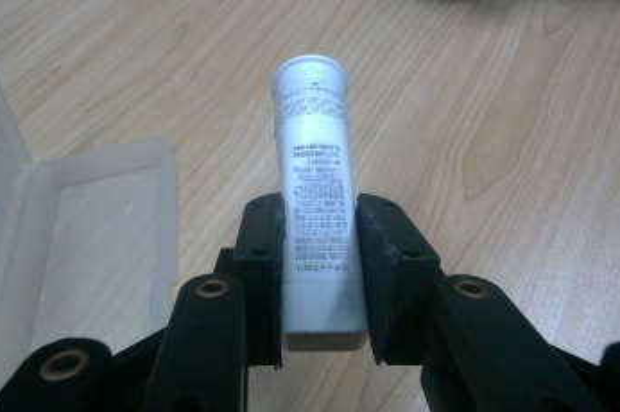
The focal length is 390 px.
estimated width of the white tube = 0.02 m
